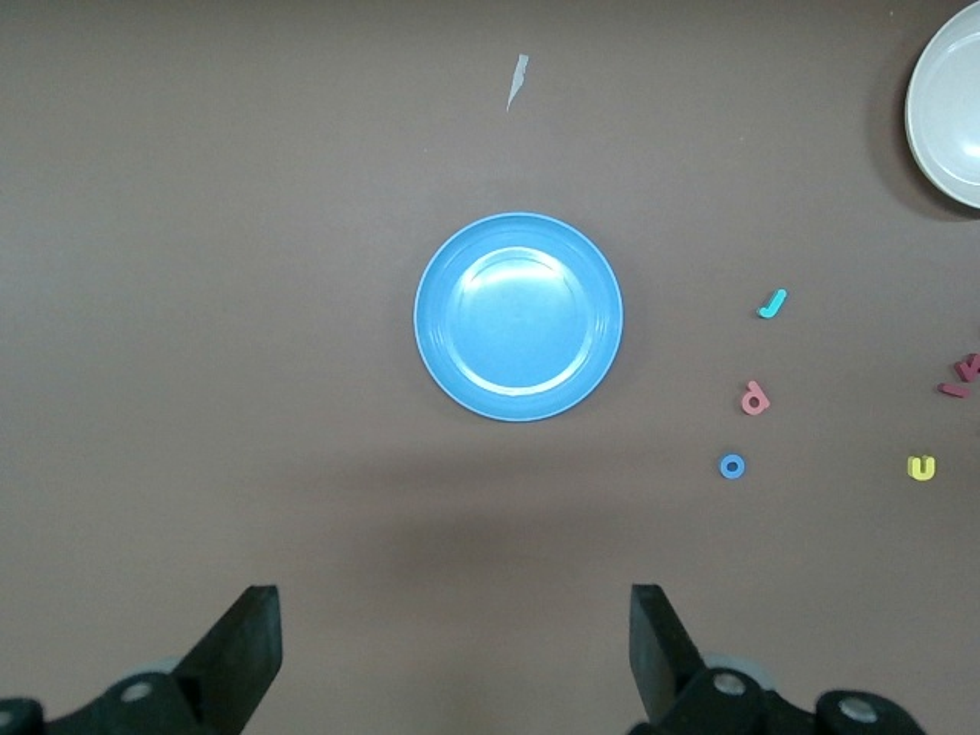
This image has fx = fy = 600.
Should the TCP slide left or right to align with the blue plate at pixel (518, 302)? Right
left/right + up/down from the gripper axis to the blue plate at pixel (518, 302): 33 millimetres right, 95 millimetres up
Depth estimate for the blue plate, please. 582 millimetres
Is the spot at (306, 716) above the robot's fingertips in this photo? No
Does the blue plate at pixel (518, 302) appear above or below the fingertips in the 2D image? Above
